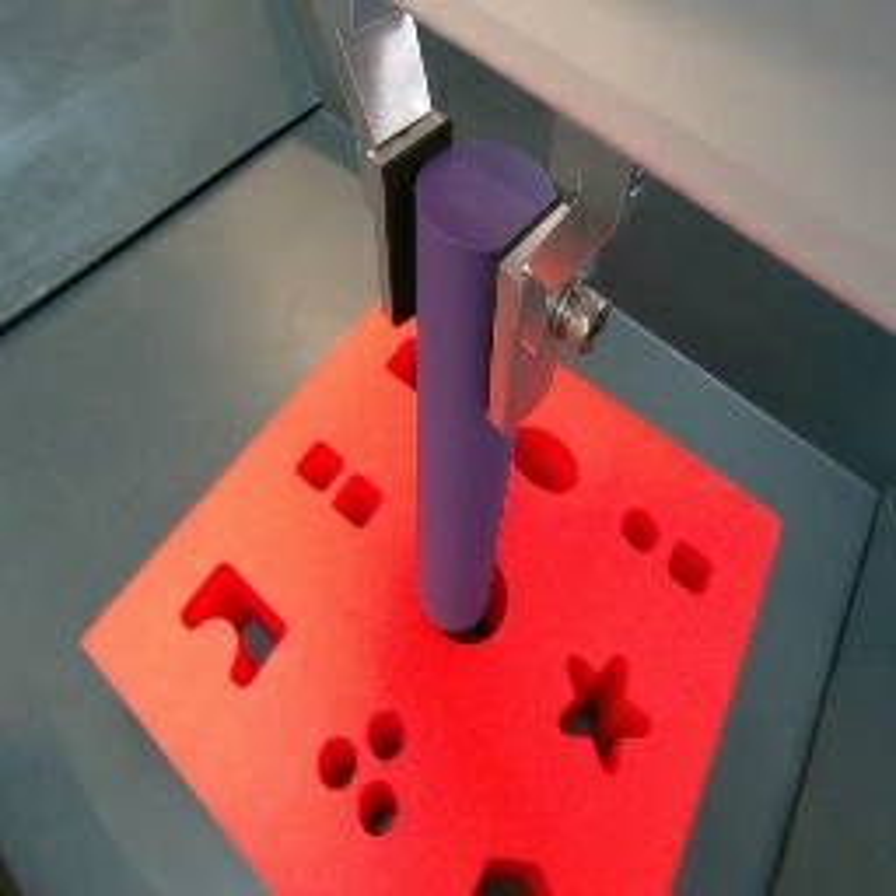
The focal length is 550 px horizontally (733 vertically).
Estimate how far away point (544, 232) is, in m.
0.12
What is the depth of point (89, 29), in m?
0.40
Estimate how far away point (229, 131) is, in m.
0.45
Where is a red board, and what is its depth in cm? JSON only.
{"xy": [278, 649], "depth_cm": 22.9}
